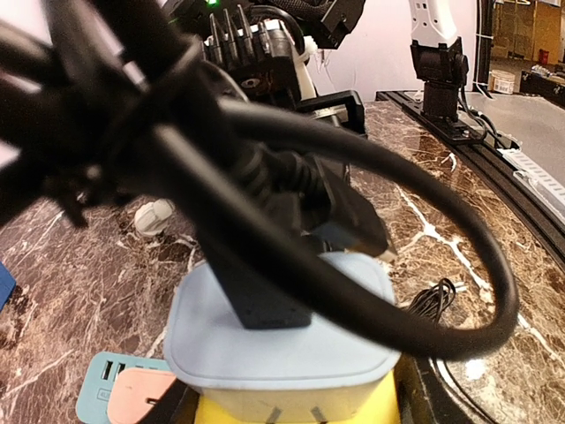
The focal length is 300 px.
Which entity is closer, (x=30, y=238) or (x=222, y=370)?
(x=222, y=370)

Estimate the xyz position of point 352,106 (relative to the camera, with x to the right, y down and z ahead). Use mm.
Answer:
(44, -60, 160)

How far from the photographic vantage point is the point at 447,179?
324 mm

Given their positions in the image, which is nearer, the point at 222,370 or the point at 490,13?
the point at 222,370

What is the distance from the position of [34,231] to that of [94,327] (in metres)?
0.248

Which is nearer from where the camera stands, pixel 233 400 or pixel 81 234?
pixel 233 400

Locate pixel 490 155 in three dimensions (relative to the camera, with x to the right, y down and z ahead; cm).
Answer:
(31.3, -8.3, 35.9)

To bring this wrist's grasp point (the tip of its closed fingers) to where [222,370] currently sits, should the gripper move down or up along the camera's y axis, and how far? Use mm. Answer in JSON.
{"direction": "up", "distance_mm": 26}

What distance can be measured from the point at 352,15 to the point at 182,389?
10.27 inches

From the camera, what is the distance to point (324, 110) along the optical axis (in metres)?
0.164

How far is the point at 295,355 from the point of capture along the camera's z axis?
0.050 metres

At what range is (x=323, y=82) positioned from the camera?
0.645m

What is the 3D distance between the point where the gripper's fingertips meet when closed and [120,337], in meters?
0.167

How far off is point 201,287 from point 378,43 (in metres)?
0.708

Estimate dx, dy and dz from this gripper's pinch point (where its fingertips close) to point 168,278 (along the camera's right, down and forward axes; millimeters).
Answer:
(-95, 3, 156)

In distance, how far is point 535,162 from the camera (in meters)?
0.326

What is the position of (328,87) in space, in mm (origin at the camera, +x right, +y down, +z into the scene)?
(124, -291, 652)

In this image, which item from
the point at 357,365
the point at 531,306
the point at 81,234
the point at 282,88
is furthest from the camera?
the point at 81,234

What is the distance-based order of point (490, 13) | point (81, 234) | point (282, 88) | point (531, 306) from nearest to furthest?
point (282, 88) < point (531, 306) < point (81, 234) < point (490, 13)

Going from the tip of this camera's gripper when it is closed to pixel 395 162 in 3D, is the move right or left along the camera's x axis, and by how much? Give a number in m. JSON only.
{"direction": "right", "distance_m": 0.017}

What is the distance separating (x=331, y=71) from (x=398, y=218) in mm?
480

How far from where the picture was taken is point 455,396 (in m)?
0.135

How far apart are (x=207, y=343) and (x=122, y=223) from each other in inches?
12.67

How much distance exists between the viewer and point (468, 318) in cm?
17.7

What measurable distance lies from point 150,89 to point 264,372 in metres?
0.047

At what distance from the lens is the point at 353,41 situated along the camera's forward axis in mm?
588

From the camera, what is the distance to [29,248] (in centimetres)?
30.9
